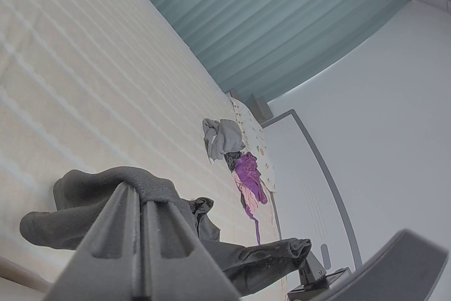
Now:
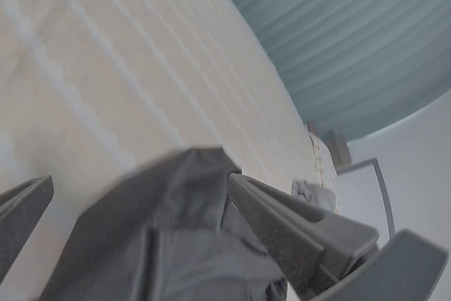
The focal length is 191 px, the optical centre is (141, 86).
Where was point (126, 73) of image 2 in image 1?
[75, 44]
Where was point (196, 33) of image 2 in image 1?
[114, 24]
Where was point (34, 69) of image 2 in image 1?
[37, 41]
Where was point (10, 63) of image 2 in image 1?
[27, 39]
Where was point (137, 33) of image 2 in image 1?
[78, 26]
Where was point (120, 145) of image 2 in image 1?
[77, 72]
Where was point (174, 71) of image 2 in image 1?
[100, 44]
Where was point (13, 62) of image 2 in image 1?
[28, 38]
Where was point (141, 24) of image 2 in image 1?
[80, 21]
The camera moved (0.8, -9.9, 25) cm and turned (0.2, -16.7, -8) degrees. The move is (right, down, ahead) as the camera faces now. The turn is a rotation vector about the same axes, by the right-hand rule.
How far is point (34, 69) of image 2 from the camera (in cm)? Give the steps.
Match in image 1: (37, 41)
Lens distortion: too large to triangulate
Depth by eye ≈ 15.9 cm
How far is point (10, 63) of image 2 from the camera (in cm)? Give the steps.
Match in image 1: (27, 39)
Lens distortion: too large to triangulate
Depth by eye ≈ 14.6 cm
